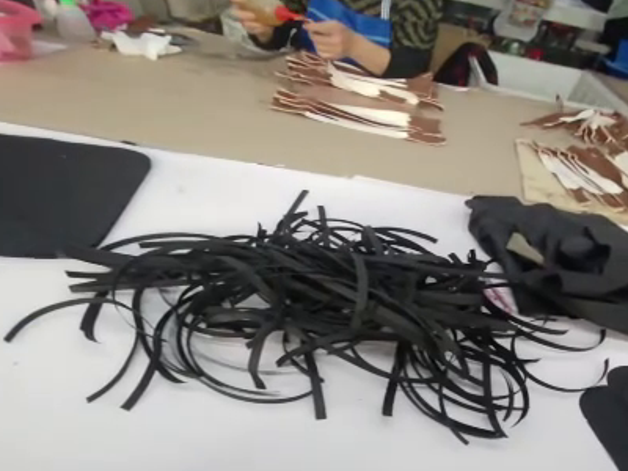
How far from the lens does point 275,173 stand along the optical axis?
80.9 cm

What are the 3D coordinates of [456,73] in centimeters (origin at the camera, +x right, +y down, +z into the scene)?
(54.4, -76.2, 202.1)

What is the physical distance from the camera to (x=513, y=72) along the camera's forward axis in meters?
2.105

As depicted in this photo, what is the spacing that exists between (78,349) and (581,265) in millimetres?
577

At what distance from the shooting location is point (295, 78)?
129.5 centimetres

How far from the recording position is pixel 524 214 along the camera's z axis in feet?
2.403

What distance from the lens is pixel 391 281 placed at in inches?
17.82

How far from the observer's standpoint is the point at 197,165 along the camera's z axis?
804mm

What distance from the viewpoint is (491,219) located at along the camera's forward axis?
2.339ft

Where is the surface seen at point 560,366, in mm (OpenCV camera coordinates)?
(257, 173, 450)

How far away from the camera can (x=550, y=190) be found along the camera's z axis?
901 mm

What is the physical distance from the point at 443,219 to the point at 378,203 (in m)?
0.100

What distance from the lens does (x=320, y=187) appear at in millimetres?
794

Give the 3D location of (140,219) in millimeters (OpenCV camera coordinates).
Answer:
(-194, -16, 652)

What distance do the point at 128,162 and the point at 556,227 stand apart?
0.611m
